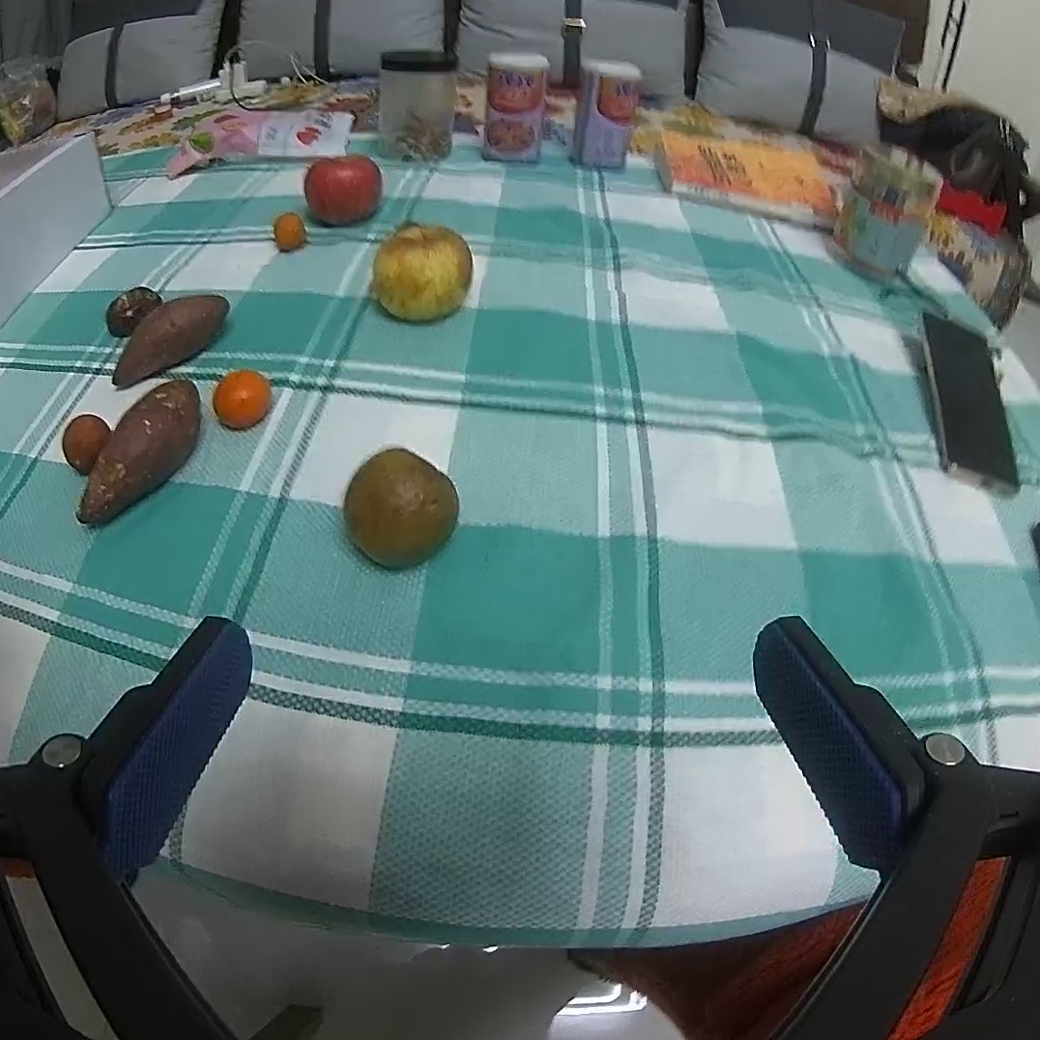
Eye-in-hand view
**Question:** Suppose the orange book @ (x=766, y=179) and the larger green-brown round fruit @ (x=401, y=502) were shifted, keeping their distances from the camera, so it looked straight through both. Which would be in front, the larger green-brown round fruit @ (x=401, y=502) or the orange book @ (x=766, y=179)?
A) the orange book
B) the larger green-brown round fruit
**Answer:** B

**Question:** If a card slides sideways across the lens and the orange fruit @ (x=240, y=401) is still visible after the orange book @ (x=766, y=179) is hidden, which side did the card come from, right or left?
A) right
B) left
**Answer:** A

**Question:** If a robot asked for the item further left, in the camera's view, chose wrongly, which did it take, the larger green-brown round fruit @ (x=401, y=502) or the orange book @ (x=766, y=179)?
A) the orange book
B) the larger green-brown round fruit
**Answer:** A

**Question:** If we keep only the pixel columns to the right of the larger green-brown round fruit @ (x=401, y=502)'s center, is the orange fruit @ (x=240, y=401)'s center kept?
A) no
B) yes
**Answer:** A

